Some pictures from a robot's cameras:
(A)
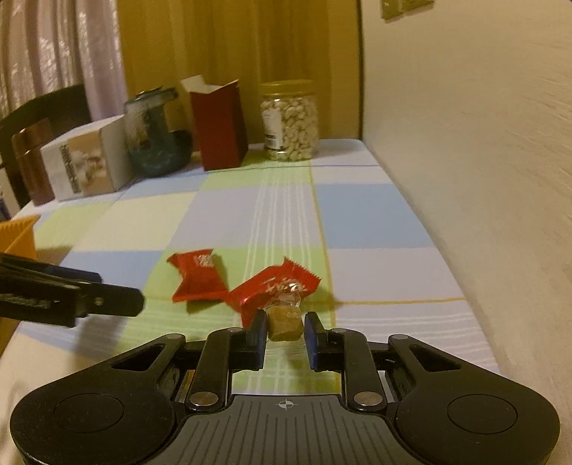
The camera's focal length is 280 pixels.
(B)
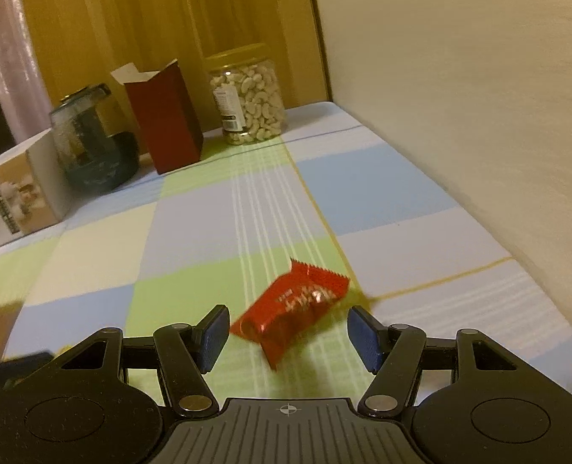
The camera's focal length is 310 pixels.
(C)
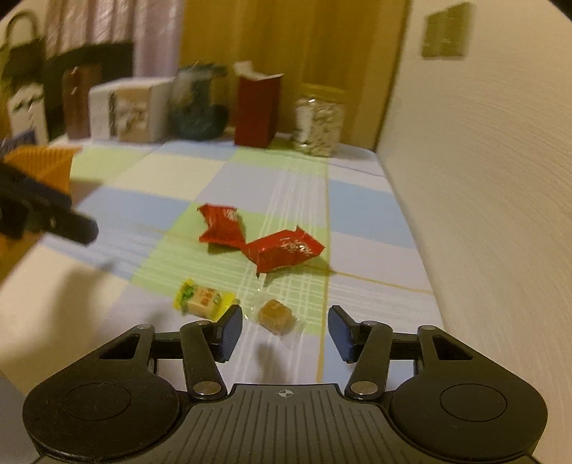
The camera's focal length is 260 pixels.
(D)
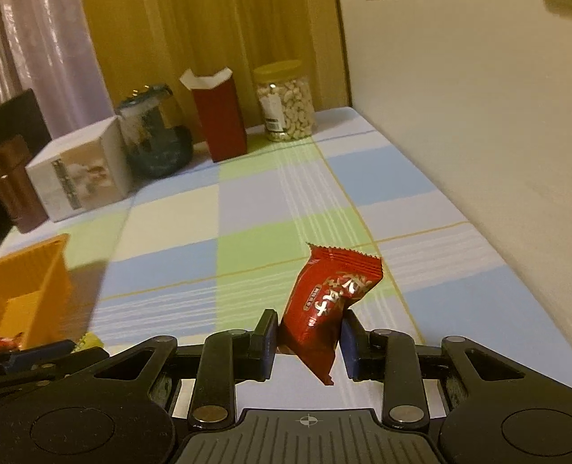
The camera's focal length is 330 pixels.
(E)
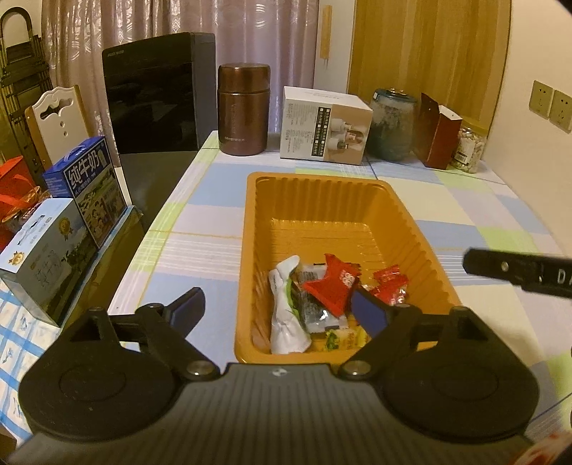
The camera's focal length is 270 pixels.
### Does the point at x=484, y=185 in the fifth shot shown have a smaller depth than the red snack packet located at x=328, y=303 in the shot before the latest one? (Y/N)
N

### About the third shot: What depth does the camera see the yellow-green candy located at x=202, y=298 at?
196 millimetres

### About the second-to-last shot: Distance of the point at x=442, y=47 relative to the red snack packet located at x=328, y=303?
330 millimetres

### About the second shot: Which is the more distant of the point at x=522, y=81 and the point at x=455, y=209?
the point at x=455, y=209

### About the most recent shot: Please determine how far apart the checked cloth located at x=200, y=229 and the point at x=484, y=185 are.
678 millimetres

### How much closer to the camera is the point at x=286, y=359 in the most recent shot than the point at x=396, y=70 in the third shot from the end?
290 millimetres

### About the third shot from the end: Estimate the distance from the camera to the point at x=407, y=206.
369 millimetres

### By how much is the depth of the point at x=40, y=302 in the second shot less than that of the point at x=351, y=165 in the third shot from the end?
230 millimetres

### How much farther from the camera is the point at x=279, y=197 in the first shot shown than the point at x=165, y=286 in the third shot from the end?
155 millimetres

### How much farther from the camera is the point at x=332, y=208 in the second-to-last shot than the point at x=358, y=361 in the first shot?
346 millimetres

